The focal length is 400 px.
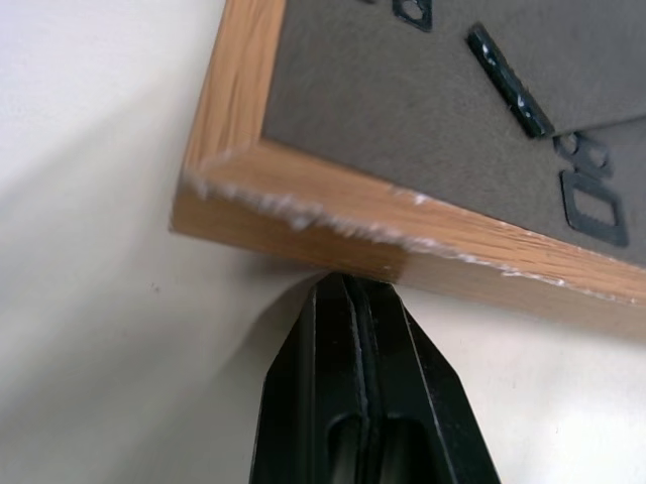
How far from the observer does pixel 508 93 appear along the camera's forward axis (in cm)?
8.8

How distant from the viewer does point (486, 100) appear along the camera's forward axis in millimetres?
86

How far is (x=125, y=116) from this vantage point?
4.14 inches

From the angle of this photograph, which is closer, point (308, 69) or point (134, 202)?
point (308, 69)

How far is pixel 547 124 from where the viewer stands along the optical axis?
9.0cm

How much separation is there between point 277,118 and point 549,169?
6.4 centimetres

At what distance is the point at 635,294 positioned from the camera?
0.284ft

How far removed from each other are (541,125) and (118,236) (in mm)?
101

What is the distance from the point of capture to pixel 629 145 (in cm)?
10.4

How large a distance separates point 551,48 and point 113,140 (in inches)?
4.61

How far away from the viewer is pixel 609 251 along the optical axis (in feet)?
0.27

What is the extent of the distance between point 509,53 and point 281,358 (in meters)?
0.09

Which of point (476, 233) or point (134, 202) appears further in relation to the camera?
point (134, 202)

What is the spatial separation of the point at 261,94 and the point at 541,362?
0.367 ft

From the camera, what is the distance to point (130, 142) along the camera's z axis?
10.3cm

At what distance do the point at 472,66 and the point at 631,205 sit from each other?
0.05 meters

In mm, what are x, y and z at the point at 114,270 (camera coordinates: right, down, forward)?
(-47, 7, 91)

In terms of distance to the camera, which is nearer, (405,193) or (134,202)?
(405,193)

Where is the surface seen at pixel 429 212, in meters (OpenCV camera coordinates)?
(0.018, -0.005, 0.065)

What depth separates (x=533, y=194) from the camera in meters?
0.08

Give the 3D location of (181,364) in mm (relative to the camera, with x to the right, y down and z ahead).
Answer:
(-30, 27, 88)
